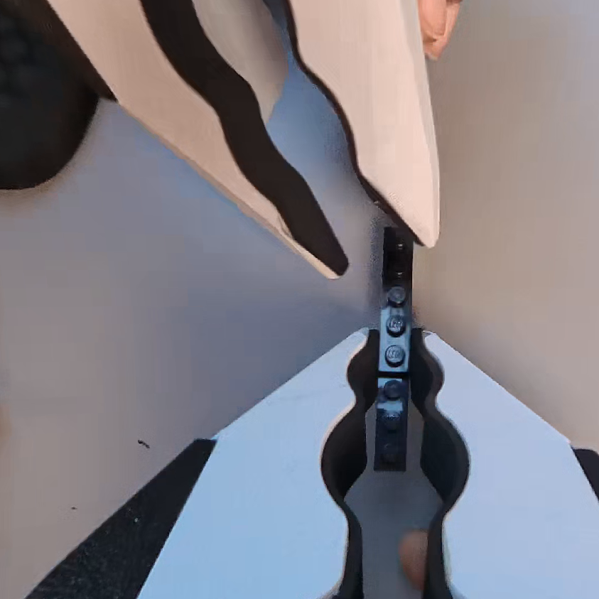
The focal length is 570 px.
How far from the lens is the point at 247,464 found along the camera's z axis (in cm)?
9.0

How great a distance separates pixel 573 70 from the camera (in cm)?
14.5

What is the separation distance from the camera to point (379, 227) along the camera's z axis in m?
0.171

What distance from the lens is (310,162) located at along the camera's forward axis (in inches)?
7.55

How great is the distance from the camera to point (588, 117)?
140mm

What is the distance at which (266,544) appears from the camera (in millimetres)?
75
